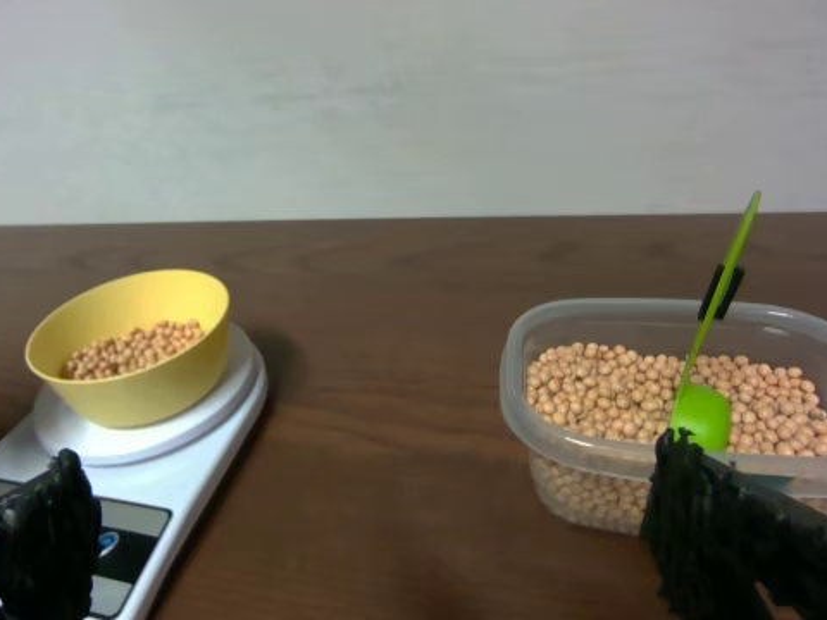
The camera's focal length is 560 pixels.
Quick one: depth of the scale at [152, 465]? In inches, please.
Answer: 12.3
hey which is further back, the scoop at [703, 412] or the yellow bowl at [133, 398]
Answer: yellow bowl
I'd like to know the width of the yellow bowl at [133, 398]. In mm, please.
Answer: 115
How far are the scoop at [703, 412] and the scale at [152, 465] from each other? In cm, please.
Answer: 27.9
